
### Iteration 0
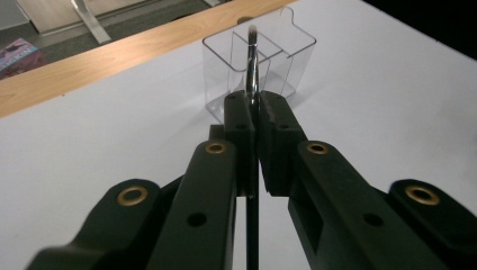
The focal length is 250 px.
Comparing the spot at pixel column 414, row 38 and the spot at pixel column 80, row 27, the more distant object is the spot at pixel column 80, row 27.
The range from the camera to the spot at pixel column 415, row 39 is 48 centimeters.

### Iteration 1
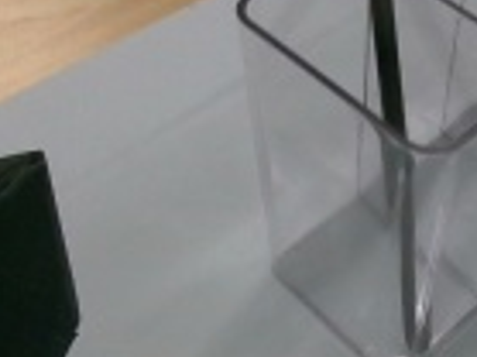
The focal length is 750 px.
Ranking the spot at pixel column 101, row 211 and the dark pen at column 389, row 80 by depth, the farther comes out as the spot at pixel column 101, row 211.
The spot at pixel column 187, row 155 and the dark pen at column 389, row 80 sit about 11 centimeters from each other.
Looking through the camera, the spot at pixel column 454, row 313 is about 21 centimeters away.
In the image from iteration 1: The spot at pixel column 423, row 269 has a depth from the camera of 17 centimeters.
